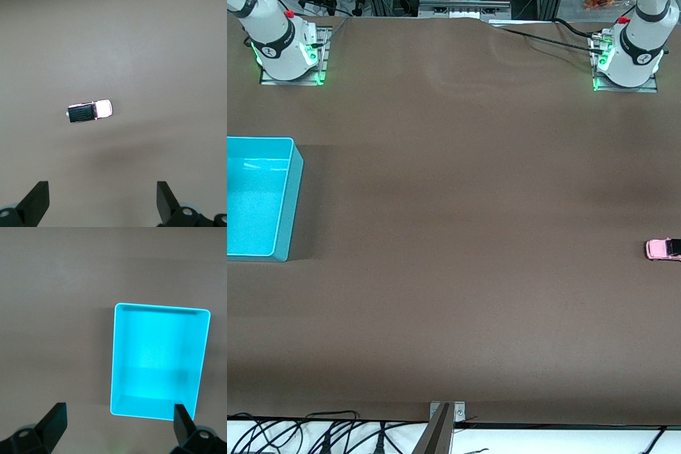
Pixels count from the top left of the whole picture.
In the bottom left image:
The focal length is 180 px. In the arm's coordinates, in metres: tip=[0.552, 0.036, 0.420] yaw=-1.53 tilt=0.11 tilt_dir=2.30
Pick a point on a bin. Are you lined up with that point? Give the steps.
Bin: pixel (118, 369)
Where the gripper would land: (140, 337)
Gap right in the image ≈ -0.063 m
Gap up in the image ≈ -0.092 m
Image right, in the arm's axes = (cos(yaw), sin(yaw)) = (cos(-1.53), sin(-1.53)) = (0.041, -0.999)
Image up, in the arm's axes = (-sin(yaw), cos(yaw)) = (0.999, 0.041)
Move = gap right × image right + gap up × image up = -0.063 × (0.041, -0.999) + (-0.092) × (0.999, 0.041) = (-0.094, 0.059) m
Target = tip + move = (0.552, 0.036) + (-0.094, 0.059) = (0.458, 0.095) m
Distance to move = √((-0.094)² + 0.059²) = 0.111 m
Lined up (within 0.02 m)? 0.111 ≥ 0.02, so no
